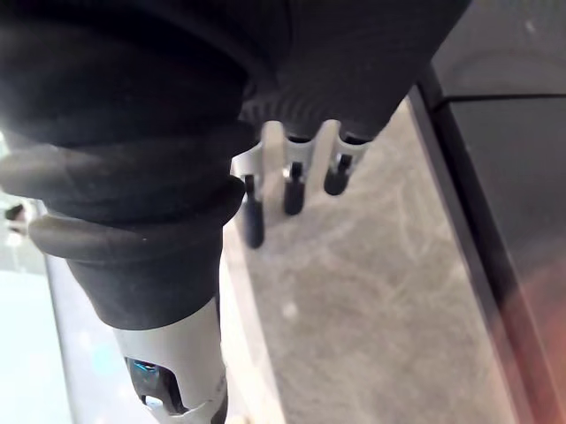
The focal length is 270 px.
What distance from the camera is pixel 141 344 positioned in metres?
0.065

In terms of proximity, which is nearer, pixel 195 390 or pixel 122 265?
pixel 122 265

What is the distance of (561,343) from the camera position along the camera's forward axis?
0.230 meters

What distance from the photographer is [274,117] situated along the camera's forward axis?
8.7cm

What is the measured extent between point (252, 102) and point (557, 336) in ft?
1.088

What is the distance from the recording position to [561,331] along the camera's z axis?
233mm

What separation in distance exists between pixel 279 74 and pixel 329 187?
0.110 meters

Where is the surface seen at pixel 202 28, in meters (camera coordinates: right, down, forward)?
(-0.011, -0.029, 0.040)

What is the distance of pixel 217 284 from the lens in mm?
74

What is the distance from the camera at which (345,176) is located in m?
0.153

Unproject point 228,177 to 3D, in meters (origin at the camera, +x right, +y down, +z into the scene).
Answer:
(-0.011, -0.010, 0.063)

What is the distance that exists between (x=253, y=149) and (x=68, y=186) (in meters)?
0.094

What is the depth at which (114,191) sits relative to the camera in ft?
0.143

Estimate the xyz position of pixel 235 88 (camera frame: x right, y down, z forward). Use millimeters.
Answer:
(-8, -26, 51)

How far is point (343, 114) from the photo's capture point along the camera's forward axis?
84 millimetres

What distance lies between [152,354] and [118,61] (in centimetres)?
6.3

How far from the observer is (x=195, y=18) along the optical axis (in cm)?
3.8

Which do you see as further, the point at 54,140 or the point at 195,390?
the point at 195,390

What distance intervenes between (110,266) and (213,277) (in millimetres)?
24

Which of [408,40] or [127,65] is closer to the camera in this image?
[127,65]

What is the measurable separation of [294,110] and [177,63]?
48 mm
